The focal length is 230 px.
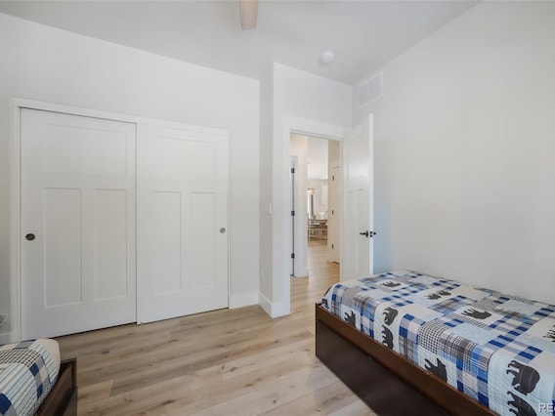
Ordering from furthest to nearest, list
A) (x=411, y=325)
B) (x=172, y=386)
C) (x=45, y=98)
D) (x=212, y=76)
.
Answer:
(x=212, y=76) → (x=45, y=98) → (x=172, y=386) → (x=411, y=325)

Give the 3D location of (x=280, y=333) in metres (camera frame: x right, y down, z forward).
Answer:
(0.04, 1.16, 2.14)

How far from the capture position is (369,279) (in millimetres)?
1809

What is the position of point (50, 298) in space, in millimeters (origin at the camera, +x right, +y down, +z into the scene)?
(-1962, 787, 2116)

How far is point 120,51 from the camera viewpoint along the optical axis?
7.55ft

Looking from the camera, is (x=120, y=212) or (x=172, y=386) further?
(x=120, y=212)

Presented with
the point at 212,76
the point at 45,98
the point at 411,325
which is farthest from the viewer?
the point at 212,76

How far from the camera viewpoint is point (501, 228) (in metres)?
1.60

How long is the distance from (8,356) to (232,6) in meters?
2.40

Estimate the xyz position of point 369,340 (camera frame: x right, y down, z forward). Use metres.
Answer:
(0.54, 0.78, 1.33)

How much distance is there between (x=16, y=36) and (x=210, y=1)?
64.5 inches

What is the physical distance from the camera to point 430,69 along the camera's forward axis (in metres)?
2.09

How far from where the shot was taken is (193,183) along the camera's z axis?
2.58 meters

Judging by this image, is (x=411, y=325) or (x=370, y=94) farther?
(x=370, y=94)

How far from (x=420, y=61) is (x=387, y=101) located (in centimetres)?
44

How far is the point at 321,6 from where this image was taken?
1.80 m

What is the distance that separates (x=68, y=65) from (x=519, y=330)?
145 inches

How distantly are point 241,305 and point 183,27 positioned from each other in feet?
9.29

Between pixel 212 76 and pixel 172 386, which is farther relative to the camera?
pixel 212 76

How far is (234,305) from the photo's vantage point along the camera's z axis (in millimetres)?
2705

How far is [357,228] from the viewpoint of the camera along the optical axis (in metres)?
2.51

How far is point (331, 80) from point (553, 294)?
278cm

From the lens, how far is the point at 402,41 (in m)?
2.17
